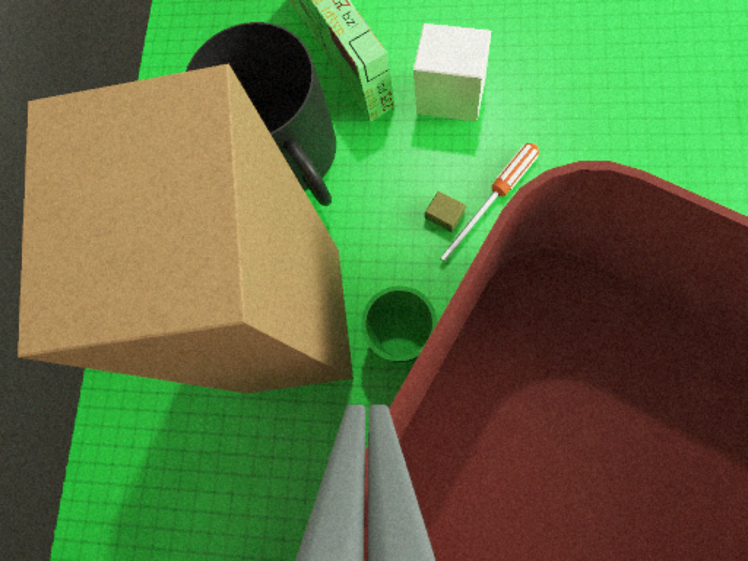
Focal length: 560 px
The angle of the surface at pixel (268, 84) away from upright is 2 deg.
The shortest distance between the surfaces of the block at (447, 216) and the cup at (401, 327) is 0.066 m.
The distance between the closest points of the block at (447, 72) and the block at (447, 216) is 0.071 m.
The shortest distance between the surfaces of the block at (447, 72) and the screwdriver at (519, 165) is 0.044 m.
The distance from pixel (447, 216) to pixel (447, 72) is 0.107 m.
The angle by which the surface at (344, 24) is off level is 0 deg.
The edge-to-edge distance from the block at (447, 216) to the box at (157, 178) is 0.074 m.
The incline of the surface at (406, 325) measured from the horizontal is 0 deg.
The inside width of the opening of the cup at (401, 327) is 0.046 m.
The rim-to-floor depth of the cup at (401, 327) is 0.042 m.
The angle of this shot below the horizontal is 74 deg.
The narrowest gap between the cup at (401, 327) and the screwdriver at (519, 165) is 0.041 m.
